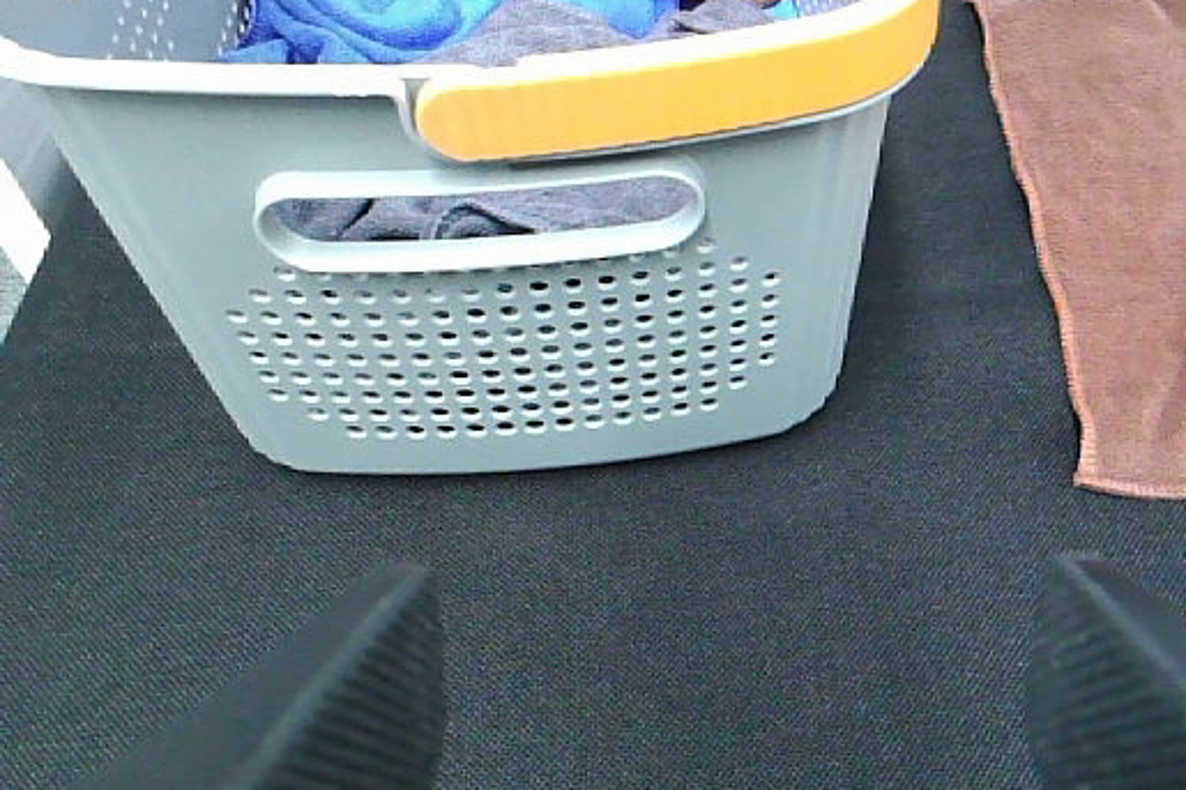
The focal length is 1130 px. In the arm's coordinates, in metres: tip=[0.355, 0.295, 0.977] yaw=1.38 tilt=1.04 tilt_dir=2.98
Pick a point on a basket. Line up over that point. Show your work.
Basket: at (556, 325)
Where the gripper would land: below the image
Error right in the image ≈ -0.056 m
Error up in the image ≈ 0.169 m
Image right, in the arm's axes = (cos(yaw), sin(yaw)) = (cos(1.38), sin(1.38)) = (0.190, 0.982)
Image up, in the arm's axes = (-sin(yaw), cos(yaw)) = (-0.982, 0.190)
Move = error right × image right + error up × image up = -0.056 × (0.190, 0.982) + 0.169 × (-0.982, 0.190) = (-0.177, -0.023) m
Goal = tip + move = (0.355, 0.295) + (-0.177, -0.023) = (0.178, 0.272) m
Distance to move = √((-0.177)² + (-0.023)²) = 0.178 m
Already lined up (within 0.02 m)? 0.178 ≥ 0.02, so no
